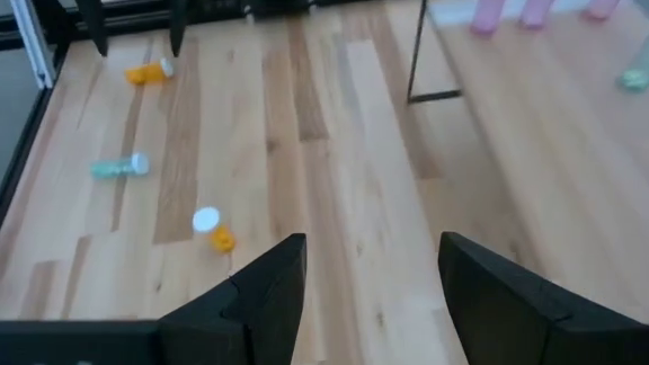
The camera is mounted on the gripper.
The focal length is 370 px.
What's the depth to pixel (407, 128)?
a: 47 cm
b: 23 cm
-> a: 47 cm
Depth-wise, which is further back, pixel (107, 231) or pixel (331, 26)?
a: pixel (107, 231)
b: pixel (331, 26)
-> b: pixel (331, 26)
Estimate depth: pixel (256, 201).
a: 44 cm
b: 76 cm
-> a: 44 cm
What is the true 3D distance from pixel (407, 128) to pixel (9, 54)?
a: 68 cm
b: 41 cm
-> a: 68 cm
